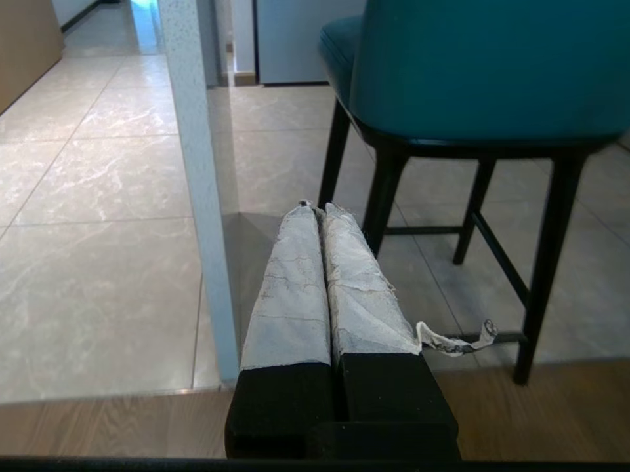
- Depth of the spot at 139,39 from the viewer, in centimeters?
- 303.1 centimeters
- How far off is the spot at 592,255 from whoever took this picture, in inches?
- 50.9 inches
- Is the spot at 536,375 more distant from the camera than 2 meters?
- No
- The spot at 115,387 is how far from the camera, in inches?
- 34.0 inches
